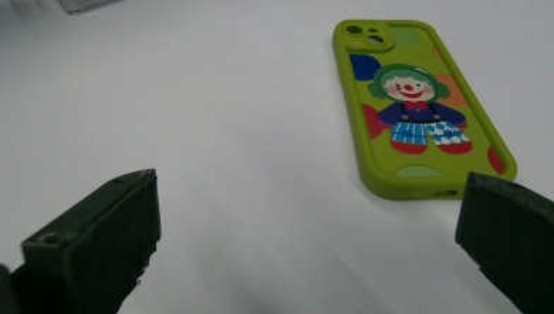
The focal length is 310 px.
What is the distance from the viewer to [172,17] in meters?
0.268

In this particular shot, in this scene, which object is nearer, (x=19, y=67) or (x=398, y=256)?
(x=398, y=256)

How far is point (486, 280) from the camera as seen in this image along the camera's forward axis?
0.127 m

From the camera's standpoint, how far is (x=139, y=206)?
0.074 m

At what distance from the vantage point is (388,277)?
129 mm

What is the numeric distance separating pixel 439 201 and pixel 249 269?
9.7 cm

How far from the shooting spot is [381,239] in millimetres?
139

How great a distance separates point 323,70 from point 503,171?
0.124 m

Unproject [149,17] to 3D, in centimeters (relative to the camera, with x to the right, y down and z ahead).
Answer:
(-11.1, -12.2, 26.8)

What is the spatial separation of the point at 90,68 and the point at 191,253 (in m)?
0.170

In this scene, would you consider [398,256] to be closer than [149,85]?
Yes

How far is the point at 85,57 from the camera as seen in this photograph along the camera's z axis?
0.767 feet

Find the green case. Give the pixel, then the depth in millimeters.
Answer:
(419,103), 180 millimeters

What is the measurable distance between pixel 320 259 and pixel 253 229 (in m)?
0.033

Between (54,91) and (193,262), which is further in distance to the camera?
(54,91)

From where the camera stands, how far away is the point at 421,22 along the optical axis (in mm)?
258

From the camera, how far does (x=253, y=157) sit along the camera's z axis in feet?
0.560

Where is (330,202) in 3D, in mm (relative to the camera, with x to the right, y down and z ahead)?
(26, 22, 152)
